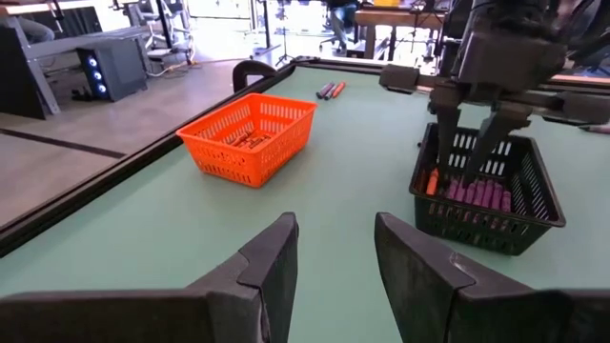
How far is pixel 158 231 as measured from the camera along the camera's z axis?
1.029 feet

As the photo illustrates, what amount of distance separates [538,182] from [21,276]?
18.73 inches

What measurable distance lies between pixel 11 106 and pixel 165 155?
2.912 metres

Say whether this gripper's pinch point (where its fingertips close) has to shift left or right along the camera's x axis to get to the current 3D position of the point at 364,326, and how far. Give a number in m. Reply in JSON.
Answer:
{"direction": "right", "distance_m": 0.032}

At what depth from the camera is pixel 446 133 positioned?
11.81 inches

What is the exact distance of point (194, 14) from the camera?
12.257 ft

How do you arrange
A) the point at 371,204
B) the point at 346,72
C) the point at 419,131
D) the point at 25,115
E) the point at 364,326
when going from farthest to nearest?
the point at 25,115 → the point at 346,72 → the point at 419,131 → the point at 371,204 → the point at 364,326

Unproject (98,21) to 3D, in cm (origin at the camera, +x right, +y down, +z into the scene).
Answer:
(-182.1, -132.3, 265.4)

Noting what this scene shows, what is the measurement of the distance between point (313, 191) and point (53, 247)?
26.8 centimetres

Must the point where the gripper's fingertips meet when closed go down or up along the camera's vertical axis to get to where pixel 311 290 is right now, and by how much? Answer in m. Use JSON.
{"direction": "down", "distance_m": 0.077}

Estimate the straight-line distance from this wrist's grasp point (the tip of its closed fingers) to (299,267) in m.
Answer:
0.178

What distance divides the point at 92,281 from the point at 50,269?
4.8 centimetres

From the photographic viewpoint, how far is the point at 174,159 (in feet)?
1.422

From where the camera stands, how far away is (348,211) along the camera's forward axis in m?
0.338

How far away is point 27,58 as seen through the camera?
2.159m

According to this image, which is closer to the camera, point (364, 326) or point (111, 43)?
point (364, 326)

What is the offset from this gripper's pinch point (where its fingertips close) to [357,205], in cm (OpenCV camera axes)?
(4.6, 1.7, 23.8)

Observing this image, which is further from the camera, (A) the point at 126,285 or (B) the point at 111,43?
(B) the point at 111,43

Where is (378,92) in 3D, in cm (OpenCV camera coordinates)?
(15.3, -17.5, 66.8)

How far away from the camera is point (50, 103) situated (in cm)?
237.2

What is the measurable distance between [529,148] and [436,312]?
0.358 m

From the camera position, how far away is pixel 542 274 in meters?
0.265

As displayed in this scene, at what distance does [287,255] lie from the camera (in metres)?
0.082

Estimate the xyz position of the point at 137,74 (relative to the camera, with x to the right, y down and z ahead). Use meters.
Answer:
(-1.569, -0.909, 2.821)

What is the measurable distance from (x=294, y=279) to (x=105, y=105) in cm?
309.3

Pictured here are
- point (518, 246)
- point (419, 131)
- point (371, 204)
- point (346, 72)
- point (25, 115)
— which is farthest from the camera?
point (25, 115)
